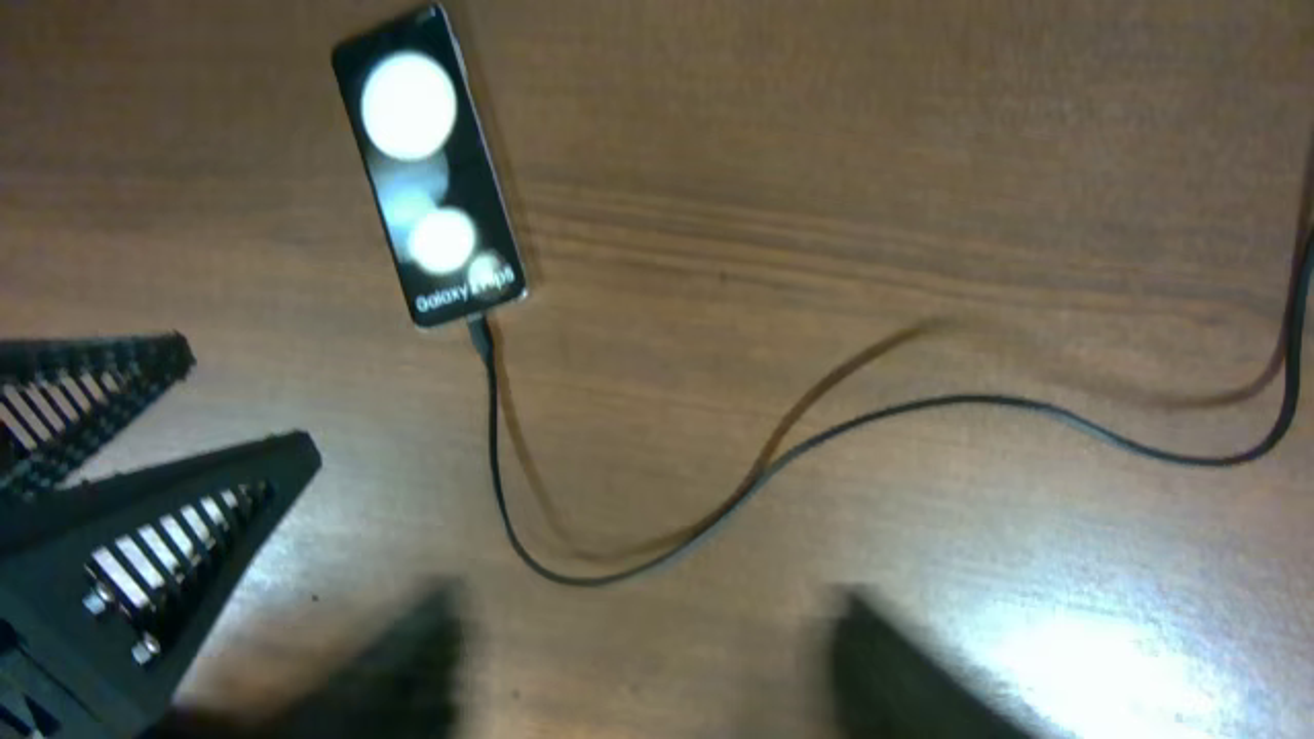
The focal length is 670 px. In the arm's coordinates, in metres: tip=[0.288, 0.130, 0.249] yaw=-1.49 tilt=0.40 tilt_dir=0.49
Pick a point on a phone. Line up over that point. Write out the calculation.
Phone: pixel (399, 64)
Spot straight below the gripper: (736, 407)
Gap right in the image ≈ -0.182 m
Gap up in the image ≈ 0.182 m
Image right, in the arm's axes = (cos(yaw), sin(yaw)) = (cos(-1.49), sin(-1.49)) = (0.081, -0.997)
Image up, in the arm's axes = (-sin(yaw), cos(yaw)) = (0.997, 0.081)
Move = gap right · image right + gap up · image up = -0.182 · (0.081, -0.997) + 0.182 · (0.997, 0.081) = (0.167, 0.196) m
Goal = tip + move = (0.288, 0.130) + (0.167, 0.196) = (0.455, 0.326) m
Distance to move = √(0.167² + 0.196²) = 0.257 m
Lined up before the move (within 0.02 m)? 0.257 ≥ 0.02, so no
